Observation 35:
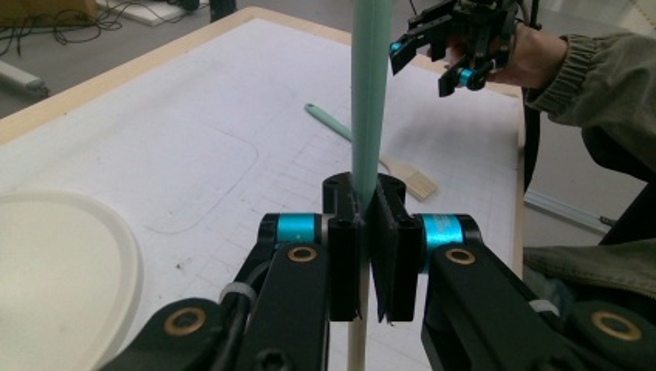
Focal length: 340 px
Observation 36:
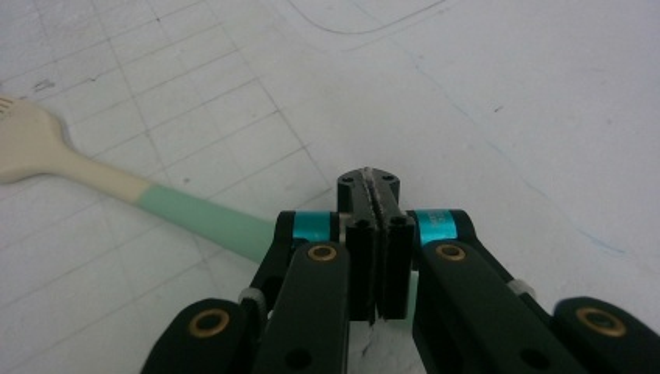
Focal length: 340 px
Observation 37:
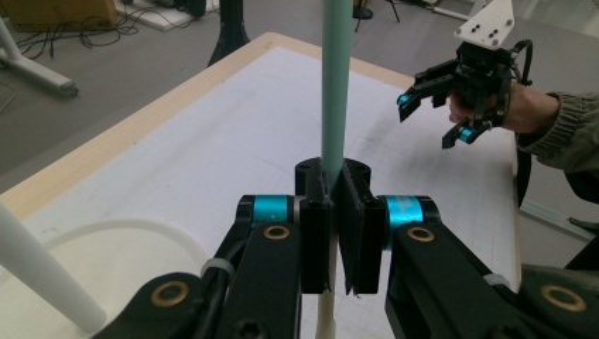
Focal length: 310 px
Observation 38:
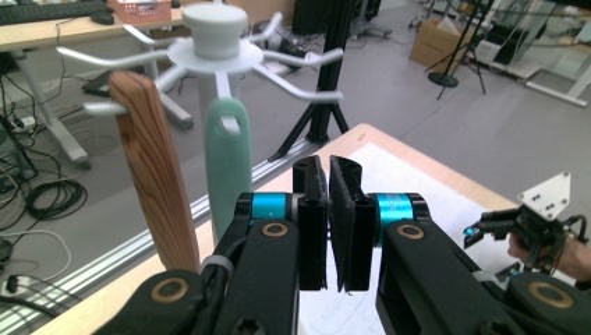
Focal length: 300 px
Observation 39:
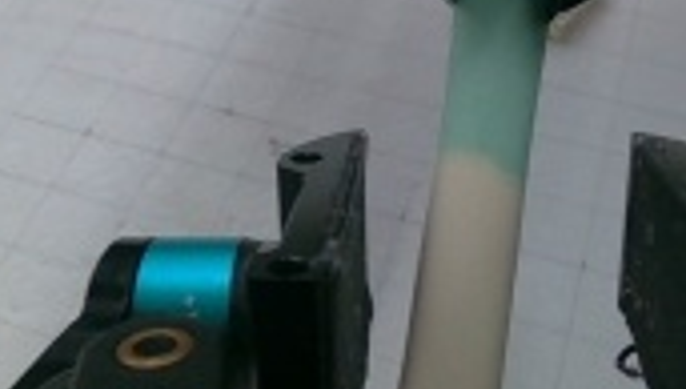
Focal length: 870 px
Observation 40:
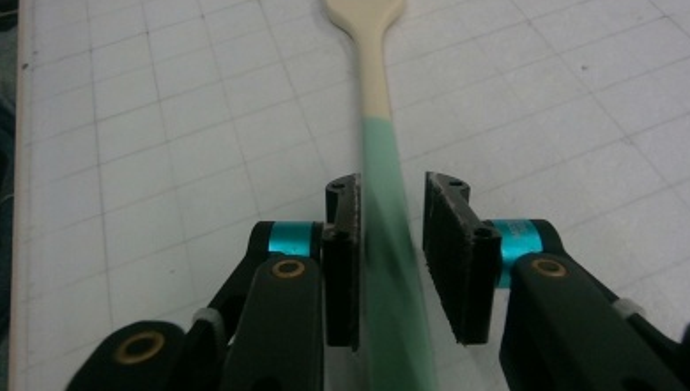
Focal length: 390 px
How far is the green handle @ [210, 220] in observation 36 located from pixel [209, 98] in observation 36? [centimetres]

5.3 cm

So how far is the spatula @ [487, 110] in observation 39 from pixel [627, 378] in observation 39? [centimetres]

11.2 cm

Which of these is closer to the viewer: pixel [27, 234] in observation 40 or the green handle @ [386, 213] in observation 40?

the green handle @ [386, 213] in observation 40

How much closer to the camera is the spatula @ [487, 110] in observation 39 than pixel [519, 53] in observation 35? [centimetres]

25.1 cm

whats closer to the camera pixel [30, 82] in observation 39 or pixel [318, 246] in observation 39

pixel [318, 246] in observation 39

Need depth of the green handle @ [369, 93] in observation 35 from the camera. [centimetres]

8.1 cm

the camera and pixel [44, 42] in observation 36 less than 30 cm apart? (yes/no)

yes

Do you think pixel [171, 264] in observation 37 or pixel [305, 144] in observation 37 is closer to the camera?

pixel [171, 264] in observation 37

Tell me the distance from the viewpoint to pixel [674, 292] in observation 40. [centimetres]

9.9 cm

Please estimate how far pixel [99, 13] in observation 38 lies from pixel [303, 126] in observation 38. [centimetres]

102.4 cm

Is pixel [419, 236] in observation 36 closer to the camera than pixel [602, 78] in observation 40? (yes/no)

yes

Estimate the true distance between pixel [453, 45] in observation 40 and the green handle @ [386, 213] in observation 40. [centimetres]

8.2 cm

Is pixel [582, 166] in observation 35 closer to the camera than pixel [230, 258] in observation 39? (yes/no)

no

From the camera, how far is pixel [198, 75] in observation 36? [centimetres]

14.1 cm

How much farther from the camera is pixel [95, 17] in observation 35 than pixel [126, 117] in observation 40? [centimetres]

173.7 cm

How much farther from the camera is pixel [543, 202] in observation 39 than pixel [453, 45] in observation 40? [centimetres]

8.9 cm

